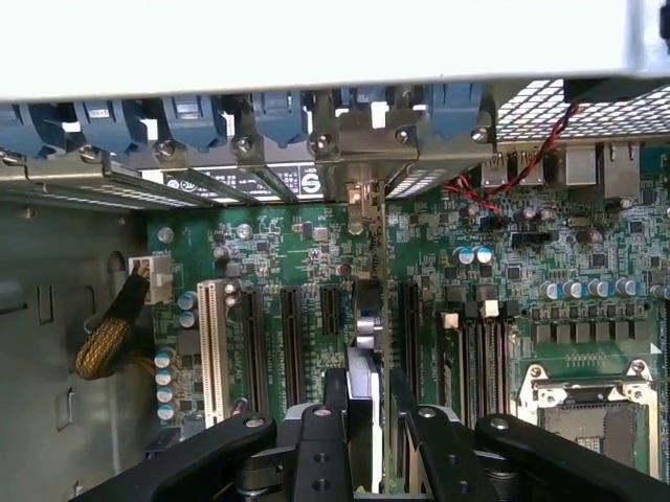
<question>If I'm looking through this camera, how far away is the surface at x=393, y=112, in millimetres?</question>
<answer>Approximately 106 millimetres.</answer>
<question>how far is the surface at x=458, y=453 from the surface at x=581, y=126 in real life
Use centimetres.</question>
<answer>Approximately 12.9 centimetres.</answer>
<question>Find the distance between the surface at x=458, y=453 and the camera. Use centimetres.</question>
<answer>Approximately 8.4 centimetres.</answer>
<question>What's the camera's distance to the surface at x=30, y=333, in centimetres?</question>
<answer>Approximately 14.3 centimetres.</answer>
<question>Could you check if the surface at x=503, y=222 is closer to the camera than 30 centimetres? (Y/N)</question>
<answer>Y.</answer>
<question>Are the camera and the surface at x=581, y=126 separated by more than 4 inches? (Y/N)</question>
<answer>Y.</answer>
